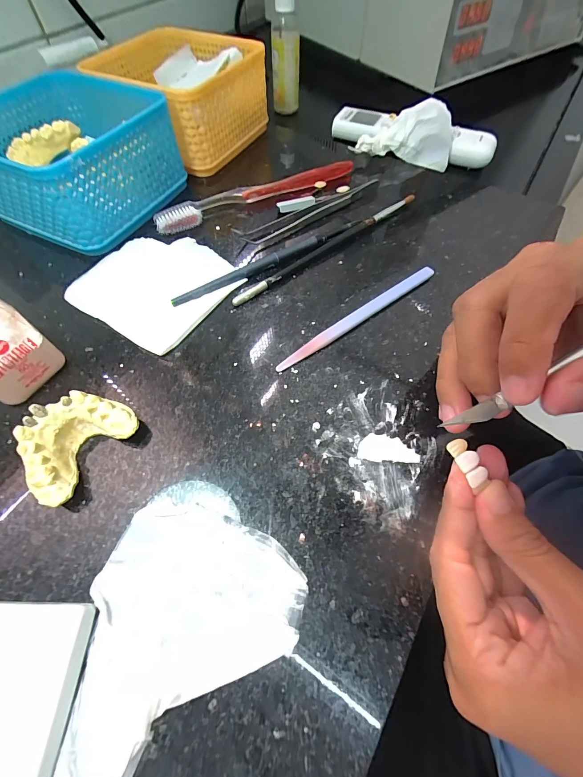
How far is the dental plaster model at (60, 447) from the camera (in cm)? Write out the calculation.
Edge pixels: (130, 407), (37, 502)
Actual span parallel to the image plane ~ 6.7 cm
Span in the image = sqrt((130 - 37)**2 + (502 - 407)**2) = 133 px
Focal length ~ 320 px
Depth = focal length * actual span / span in the image = 320 * 6.7 / 133 = 16.1 cm
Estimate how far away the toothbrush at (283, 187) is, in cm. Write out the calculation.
Edge pixels: (155, 226), (352, 162)
Actual span parallel to the image plane ~ 18.2 cm
Span in the image = sqrt((352 - 155)**2 + (226 - 162)**2) = 207 px
Depth = focal length * actual span / span in the image = 320 * 18.2 / 207 = 28.1 cm
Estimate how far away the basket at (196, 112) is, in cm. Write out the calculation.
Edge pixels: (76, 68), (265, 68)
Actual span parallel to the image plane ~ 18.7 cm
Span in the image = 265 - 76 = 189 px
Depth = focal length * actual span / span in the image = 320 * 18.7 / 189 = 31.7 cm
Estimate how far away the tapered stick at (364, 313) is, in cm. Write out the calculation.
Edge pixels: (276, 370), (432, 270)
Actual span parallel to the image plane ~ 12.6 cm
Span in the image = sqrt((432 - 276)**2 + (370 - 270)**2) = 185 px
Depth = focal length * actual span / span in the image = 320 * 12.6 / 185 = 21.8 cm
